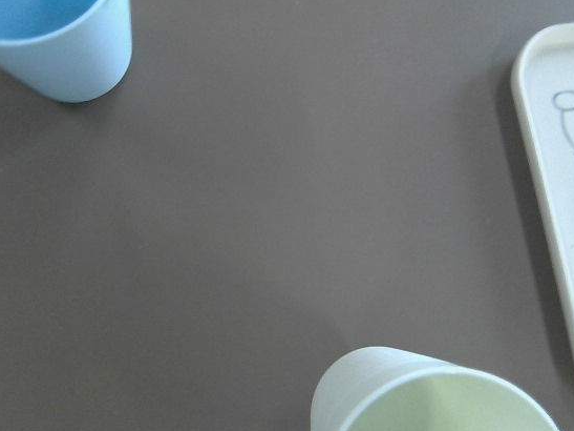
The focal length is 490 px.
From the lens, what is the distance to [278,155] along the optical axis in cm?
27.0

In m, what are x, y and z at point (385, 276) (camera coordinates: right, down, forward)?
(0.054, 0.034, 0.268)

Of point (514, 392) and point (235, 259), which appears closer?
point (514, 392)

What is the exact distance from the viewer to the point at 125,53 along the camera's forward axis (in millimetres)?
251

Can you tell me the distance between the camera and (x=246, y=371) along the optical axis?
25.0 centimetres

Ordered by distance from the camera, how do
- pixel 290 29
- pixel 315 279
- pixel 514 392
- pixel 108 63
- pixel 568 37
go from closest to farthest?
pixel 514 392 < pixel 108 63 < pixel 315 279 < pixel 290 29 < pixel 568 37

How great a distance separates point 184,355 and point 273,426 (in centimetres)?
5.8

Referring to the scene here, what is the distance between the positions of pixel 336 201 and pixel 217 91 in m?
0.089

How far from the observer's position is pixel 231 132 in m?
0.269

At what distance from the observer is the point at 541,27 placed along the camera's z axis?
0.307 metres

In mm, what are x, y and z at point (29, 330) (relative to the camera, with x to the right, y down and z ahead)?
(-127, 57, 239)

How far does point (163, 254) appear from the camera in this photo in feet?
0.832

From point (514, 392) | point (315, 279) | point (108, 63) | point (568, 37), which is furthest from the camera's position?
point (568, 37)

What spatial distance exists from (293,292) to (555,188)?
0.168 m

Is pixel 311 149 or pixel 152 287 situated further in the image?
pixel 311 149

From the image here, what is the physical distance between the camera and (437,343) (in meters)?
0.266

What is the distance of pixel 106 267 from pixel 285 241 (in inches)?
3.69

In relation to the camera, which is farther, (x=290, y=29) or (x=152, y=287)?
(x=290, y=29)

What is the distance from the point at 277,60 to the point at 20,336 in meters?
0.198

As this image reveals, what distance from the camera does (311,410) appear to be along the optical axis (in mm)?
249

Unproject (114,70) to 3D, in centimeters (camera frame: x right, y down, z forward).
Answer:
(-8.8, -7.4, 24.9)

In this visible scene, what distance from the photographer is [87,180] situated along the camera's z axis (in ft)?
0.834

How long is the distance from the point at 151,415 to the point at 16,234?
0.113 meters
